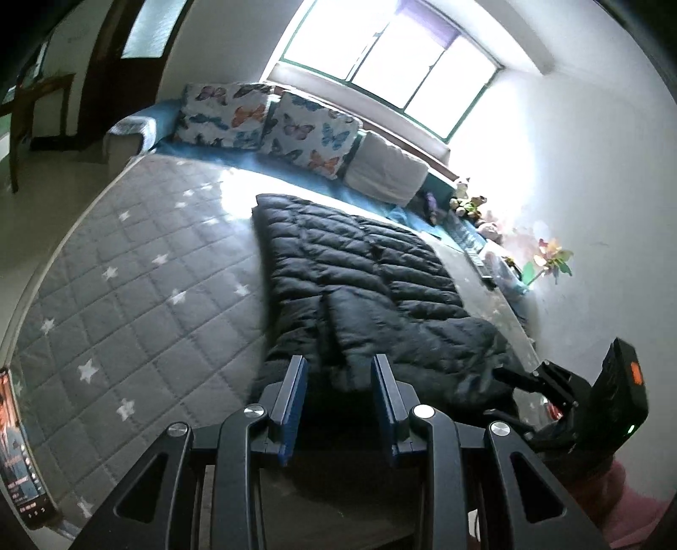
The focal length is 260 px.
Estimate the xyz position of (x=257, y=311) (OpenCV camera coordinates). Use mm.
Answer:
(-115, 24, 363)

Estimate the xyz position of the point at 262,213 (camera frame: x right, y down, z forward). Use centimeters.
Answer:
(-14.7, -16.0, 48.3)

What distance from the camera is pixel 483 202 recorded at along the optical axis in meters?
2.46

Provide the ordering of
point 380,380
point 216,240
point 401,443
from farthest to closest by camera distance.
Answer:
point 216,240 → point 380,380 → point 401,443

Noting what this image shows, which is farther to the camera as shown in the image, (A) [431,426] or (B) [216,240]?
(B) [216,240]

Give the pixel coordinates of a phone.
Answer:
[19,461]

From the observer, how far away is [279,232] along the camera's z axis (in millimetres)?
444

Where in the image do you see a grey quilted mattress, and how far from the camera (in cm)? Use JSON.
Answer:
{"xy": [140, 305], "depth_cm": 27.2}

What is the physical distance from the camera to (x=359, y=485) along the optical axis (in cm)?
25.4

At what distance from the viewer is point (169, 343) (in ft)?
0.88

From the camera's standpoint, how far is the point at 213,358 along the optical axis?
0.29 m

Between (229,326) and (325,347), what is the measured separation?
136 mm

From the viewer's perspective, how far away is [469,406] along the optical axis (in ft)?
0.83

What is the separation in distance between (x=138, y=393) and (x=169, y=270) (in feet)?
0.60

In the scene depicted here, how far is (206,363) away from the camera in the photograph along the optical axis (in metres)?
0.28

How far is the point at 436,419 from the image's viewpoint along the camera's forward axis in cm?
7.1

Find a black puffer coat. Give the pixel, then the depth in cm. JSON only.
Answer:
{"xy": [360, 279], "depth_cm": 45.4}

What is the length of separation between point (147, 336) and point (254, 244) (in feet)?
0.84

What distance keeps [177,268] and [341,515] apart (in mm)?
400

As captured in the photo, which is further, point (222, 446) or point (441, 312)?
point (441, 312)
